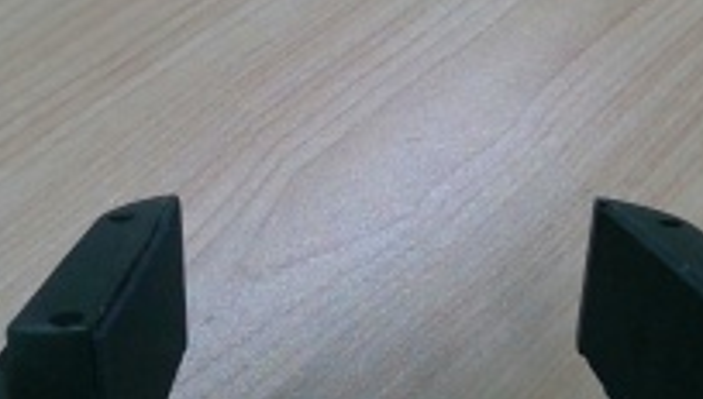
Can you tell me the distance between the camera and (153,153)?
149mm

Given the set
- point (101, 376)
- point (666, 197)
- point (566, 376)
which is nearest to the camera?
point (101, 376)

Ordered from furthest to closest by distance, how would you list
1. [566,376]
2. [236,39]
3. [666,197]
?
[236,39]
[666,197]
[566,376]

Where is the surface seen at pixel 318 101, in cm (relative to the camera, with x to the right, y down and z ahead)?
(-0.7, -2.0, 15.7)

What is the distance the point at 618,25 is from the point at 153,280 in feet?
0.420

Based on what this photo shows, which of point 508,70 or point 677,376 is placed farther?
point 508,70

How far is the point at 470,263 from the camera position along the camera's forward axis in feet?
0.442

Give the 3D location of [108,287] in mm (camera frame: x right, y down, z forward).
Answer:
(-24, 9, 73)

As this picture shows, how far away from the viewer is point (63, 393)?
0.220ft

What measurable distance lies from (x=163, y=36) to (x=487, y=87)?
0.239 ft

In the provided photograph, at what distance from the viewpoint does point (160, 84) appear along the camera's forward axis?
0.525ft

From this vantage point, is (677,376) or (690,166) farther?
(690,166)

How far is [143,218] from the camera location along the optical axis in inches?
3.53

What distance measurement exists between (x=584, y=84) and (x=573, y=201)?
3.1 cm

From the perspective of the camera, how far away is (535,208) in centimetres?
14.1

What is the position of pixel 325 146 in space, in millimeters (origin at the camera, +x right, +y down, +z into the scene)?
(-5, -11, 150)

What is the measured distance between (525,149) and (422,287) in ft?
0.124

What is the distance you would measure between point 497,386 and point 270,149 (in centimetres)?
6.3

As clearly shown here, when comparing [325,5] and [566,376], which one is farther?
[325,5]

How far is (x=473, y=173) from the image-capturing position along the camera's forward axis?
0.146 metres

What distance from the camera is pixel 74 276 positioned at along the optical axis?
7.5 cm

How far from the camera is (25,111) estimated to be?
0.155 meters

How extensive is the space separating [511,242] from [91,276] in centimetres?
8.3
